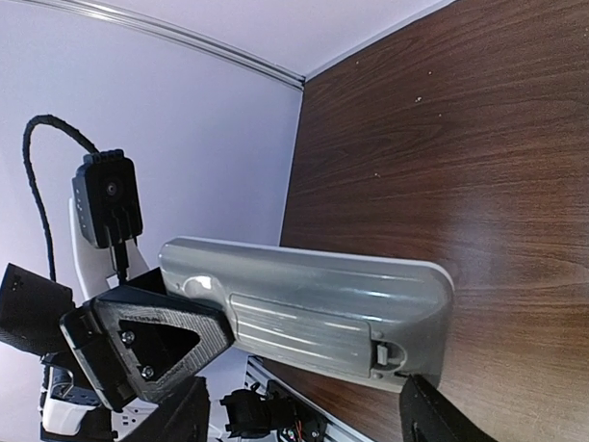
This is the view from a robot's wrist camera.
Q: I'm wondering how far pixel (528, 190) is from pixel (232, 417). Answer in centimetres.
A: 54.2
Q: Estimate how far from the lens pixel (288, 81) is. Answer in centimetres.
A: 81.5
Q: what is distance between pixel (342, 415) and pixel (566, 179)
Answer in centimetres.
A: 46.6
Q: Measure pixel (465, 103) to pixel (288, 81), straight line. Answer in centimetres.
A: 53.7
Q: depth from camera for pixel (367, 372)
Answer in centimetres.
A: 9.6
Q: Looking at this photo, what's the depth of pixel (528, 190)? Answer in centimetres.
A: 30.0
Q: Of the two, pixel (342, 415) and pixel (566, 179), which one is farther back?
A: pixel (342, 415)
